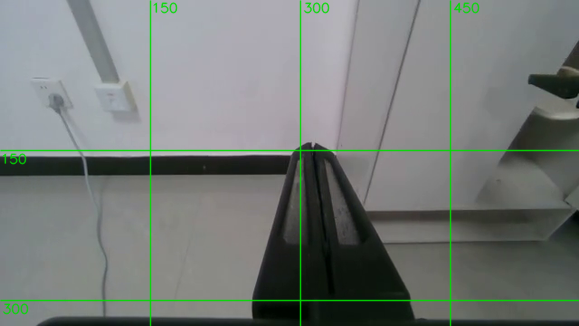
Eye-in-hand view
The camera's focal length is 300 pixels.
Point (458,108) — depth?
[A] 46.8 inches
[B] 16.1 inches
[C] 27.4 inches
[B]
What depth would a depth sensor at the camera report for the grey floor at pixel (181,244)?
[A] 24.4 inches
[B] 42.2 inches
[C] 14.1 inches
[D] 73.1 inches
[A]
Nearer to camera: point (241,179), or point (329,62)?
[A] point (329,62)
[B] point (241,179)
[A]
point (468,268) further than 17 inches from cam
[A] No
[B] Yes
[B]
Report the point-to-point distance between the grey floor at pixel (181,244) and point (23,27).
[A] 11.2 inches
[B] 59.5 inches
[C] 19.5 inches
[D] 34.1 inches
[C]
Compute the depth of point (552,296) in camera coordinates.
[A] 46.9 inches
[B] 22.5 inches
[B]
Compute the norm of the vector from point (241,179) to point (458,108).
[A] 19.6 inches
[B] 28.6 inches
[A]
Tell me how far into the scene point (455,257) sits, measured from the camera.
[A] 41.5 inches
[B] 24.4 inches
[B]
